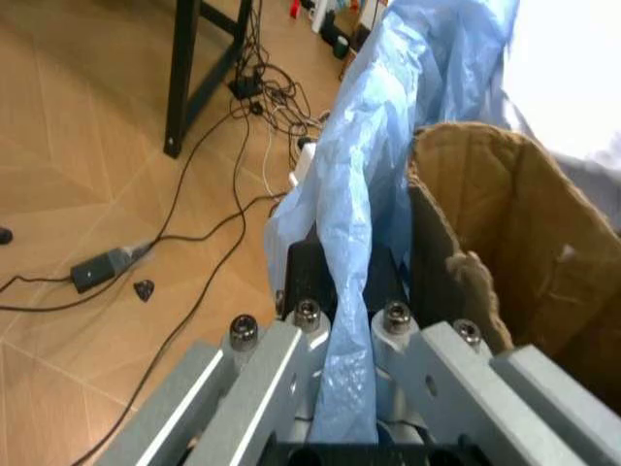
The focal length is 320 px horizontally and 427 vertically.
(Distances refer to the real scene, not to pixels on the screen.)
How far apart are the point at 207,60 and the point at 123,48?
370 millimetres

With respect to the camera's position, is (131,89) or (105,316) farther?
(131,89)

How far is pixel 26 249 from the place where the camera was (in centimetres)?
86.4

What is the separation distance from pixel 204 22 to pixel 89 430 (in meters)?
1.592

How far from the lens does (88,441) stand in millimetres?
731

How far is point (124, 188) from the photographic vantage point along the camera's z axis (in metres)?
1.074

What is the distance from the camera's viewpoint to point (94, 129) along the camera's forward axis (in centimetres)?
113.7

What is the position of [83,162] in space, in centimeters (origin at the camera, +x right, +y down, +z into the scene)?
(-76.6, -19.3, 105.8)

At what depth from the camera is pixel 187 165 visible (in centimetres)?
123.4

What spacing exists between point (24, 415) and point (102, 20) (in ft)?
4.289

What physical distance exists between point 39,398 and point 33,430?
2.07 inches

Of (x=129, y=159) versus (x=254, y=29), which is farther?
(x=254, y=29)

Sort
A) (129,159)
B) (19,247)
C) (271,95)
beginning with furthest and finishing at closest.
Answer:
(271,95)
(129,159)
(19,247)

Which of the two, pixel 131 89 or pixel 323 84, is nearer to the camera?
pixel 131 89

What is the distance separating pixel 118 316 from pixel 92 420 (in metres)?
0.208

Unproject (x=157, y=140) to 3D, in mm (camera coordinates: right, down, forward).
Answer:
(-597, -289, 1231)

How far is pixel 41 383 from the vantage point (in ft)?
2.439

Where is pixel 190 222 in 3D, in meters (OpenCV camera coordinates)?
(-0.423, -0.041, 1.119)

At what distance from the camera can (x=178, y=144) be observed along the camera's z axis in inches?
46.62

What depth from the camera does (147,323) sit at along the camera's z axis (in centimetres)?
90.2

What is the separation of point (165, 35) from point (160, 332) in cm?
120.9

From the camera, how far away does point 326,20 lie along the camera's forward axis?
226.5 cm

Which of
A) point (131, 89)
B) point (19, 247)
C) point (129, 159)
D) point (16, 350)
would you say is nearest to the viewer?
point (16, 350)
